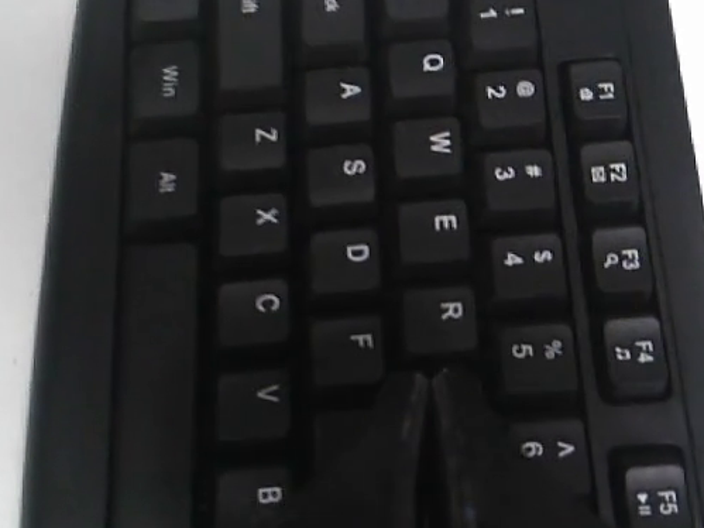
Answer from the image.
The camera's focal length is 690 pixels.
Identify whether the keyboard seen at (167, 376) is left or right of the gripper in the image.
left

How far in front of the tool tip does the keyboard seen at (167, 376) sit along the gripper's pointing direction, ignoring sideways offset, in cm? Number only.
2

